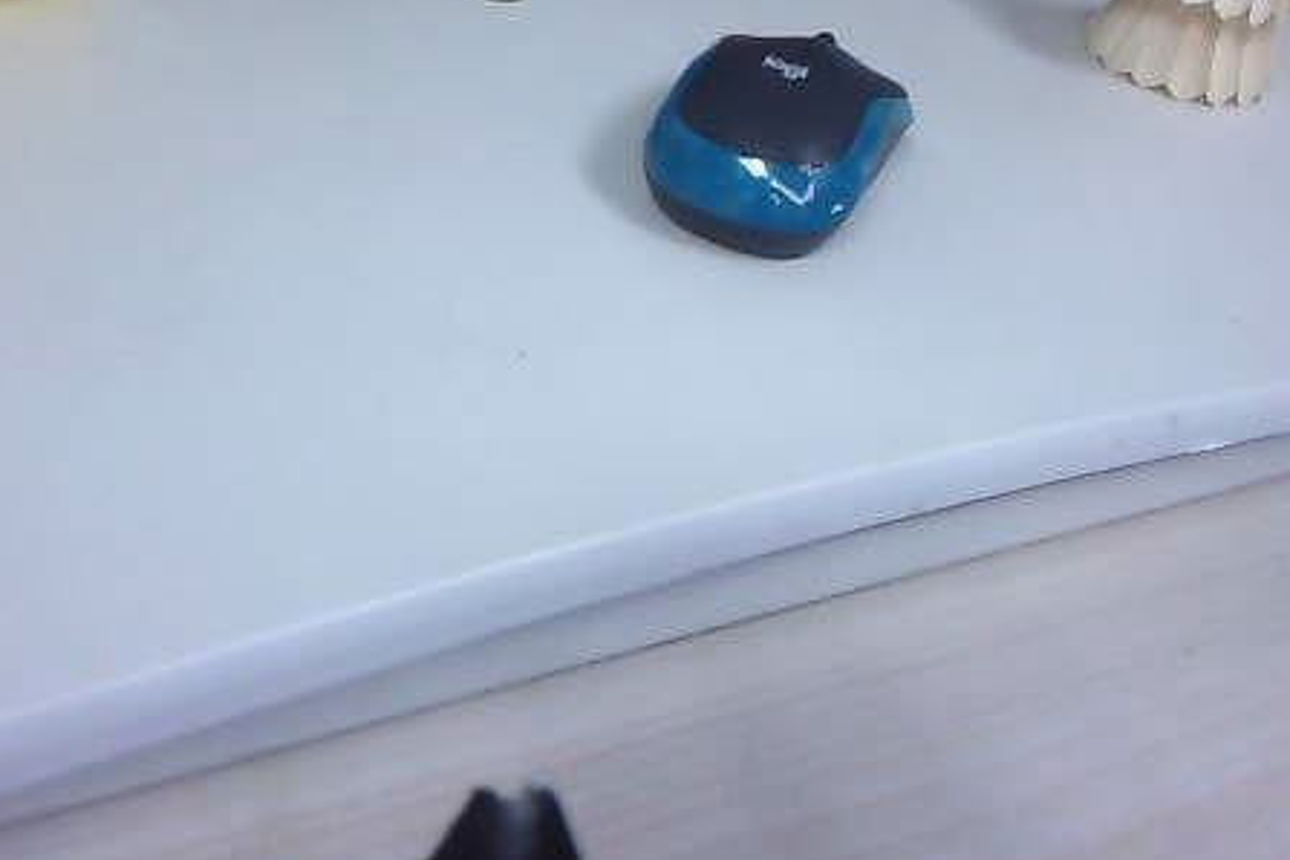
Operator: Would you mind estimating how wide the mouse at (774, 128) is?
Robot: About 5.4 cm, judging by the image.
